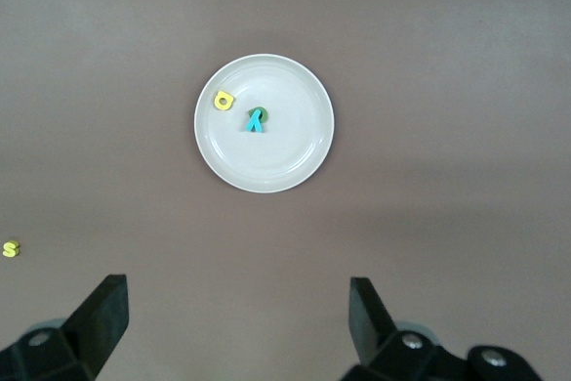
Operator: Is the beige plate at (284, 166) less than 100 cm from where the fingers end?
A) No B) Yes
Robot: B) Yes
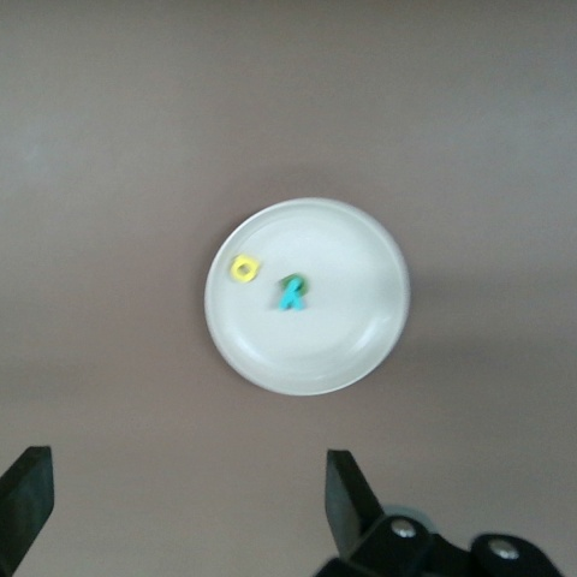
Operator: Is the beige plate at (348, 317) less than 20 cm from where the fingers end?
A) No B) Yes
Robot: A) No
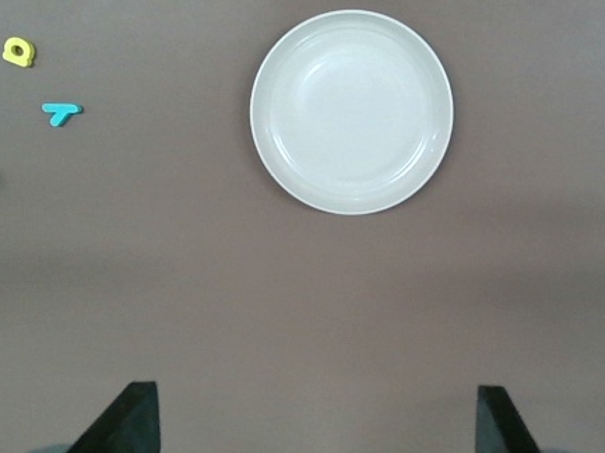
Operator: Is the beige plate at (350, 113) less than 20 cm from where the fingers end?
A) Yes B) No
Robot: B) No
